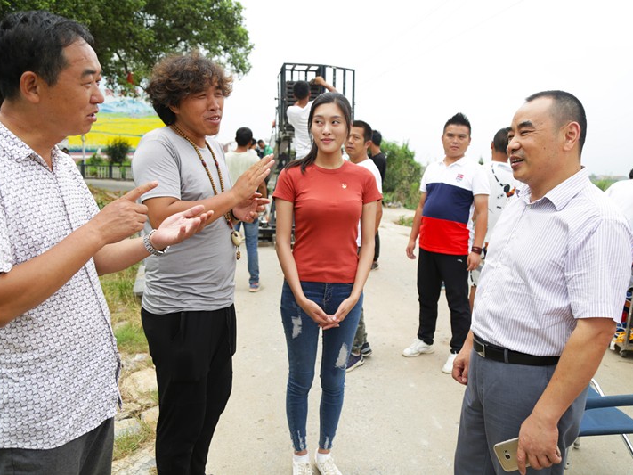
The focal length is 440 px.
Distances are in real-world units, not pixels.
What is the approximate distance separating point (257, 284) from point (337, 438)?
10.9 ft

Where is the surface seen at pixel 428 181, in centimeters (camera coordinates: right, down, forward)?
(103, -52, 406)

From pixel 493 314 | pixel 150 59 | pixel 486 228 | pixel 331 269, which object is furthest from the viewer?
pixel 150 59

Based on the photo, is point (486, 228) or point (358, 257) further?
point (486, 228)

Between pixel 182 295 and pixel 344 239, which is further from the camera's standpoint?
pixel 344 239

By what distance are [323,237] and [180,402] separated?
1.06 meters

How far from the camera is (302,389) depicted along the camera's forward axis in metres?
2.39

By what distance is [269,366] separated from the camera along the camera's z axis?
3888 millimetres

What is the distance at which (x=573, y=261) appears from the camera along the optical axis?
1.49 meters

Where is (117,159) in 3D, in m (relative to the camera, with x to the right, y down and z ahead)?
(-13.74, -5.42, 30.59)

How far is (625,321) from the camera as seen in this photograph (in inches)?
174

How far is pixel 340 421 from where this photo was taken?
3093 millimetres

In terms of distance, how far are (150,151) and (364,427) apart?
2.30 meters

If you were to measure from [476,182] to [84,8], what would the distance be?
10883mm

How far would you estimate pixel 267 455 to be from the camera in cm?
273

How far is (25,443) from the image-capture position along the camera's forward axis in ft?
4.04

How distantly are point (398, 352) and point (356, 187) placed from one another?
7.81 ft

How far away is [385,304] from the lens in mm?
5638

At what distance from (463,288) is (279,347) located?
1808 mm

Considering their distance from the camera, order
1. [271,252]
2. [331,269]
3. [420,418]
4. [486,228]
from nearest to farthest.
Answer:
[331,269] → [420,418] → [486,228] → [271,252]

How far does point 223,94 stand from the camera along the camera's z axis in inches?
80.9

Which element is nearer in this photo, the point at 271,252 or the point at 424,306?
the point at 424,306

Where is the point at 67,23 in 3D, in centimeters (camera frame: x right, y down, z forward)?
(-75, -64, 132)
